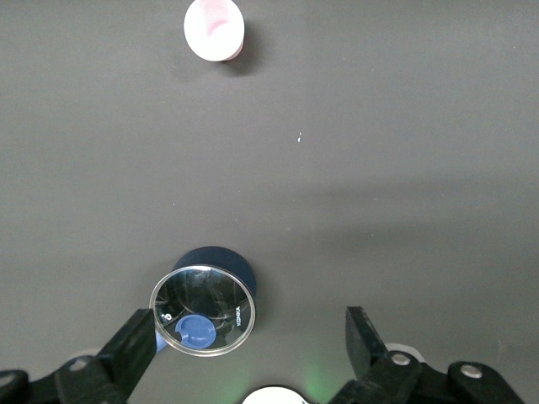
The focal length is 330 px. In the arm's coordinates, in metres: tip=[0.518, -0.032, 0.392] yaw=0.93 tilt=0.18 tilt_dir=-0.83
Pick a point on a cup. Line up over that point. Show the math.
Cup: pixel (214, 25)
Spot straight below the gripper: (273, 182)
Error right in the picture ≈ -0.075 m
Error up in the picture ≈ 0.228 m
Picture right, in the arm's axes = (cos(yaw), sin(yaw)) = (cos(0.93), sin(0.93)) = (0.598, 0.802)
Picture up, in the arm's axes = (-sin(yaw), cos(yaw)) = (-0.802, 0.598)
Move = error right × picture right + error up × picture up = -0.075 × (0.598, 0.802) + 0.228 × (-0.802, 0.598) = (-0.228, 0.076) m
Target = tip + move = (0.518, -0.032) + (-0.228, 0.076) = (0.290, 0.044) m
Length of the move = √((-0.228)² + 0.076²) = 0.240 m
Already lined up (within 0.02 m)? 0.240 ≥ 0.02, so no
